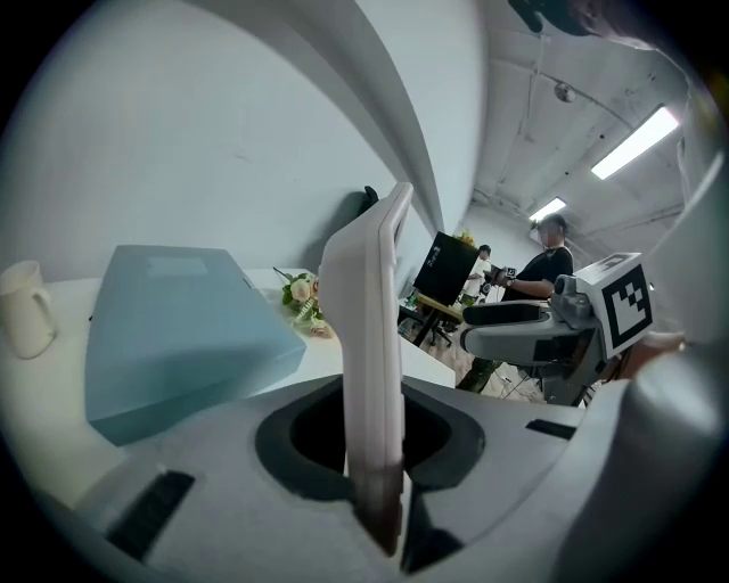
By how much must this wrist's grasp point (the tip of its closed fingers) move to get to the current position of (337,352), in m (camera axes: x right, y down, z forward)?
(-0.058, 0.068, 0.204)

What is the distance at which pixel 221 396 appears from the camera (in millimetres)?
124

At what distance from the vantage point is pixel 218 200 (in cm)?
31.4

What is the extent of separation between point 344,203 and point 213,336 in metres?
0.701

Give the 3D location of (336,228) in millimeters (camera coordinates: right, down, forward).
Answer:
(-125, -274, 746)

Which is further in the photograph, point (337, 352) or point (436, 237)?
point (436, 237)

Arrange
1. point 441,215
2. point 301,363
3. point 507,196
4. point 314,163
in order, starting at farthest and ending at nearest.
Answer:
point 507,196 → point 441,215 → point 314,163 → point 301,363

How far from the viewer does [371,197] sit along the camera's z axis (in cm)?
66.5

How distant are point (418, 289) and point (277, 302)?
1.171m

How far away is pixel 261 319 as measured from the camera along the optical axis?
214mm

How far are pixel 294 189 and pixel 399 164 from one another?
698 mm

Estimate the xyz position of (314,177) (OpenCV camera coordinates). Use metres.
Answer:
(-0.167, -0.380, 0.511)

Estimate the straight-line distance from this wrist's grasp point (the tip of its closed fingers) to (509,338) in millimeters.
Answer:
104

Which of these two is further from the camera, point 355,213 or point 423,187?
point 423,187

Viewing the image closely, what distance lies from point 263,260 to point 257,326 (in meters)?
0.403

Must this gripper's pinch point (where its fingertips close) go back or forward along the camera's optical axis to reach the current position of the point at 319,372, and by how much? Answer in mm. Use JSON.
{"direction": "forward", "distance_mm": 142}

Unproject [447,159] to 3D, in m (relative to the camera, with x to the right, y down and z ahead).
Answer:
(0.588, -0.917, 0.982)

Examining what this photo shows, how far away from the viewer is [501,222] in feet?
12.497

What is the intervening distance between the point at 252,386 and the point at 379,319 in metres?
0.186

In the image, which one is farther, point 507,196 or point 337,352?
point 507,196

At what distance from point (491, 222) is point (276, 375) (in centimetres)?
557.6

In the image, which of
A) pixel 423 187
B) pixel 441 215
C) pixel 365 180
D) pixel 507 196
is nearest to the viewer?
pixel 365 180

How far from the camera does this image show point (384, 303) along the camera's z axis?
0.080 meters

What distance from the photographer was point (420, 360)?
40.8 centimetres

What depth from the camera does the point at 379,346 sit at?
0.244 feet

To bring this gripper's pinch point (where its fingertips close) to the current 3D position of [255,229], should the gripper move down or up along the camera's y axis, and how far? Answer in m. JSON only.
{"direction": "up", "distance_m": 0.228}

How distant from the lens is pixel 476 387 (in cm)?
101.5
